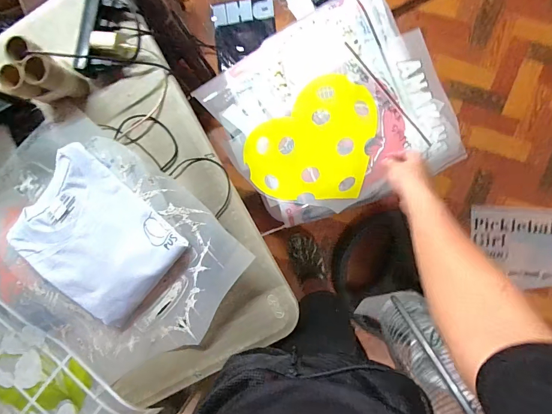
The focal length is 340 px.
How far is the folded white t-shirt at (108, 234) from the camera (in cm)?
57.7
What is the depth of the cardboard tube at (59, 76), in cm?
55.9
